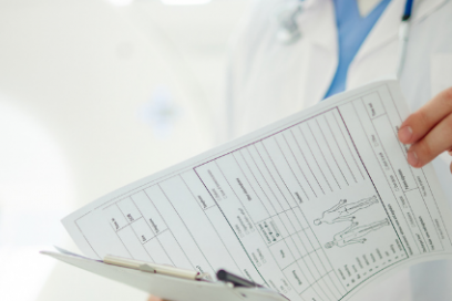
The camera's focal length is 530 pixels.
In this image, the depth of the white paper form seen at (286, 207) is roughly 42.8cm.
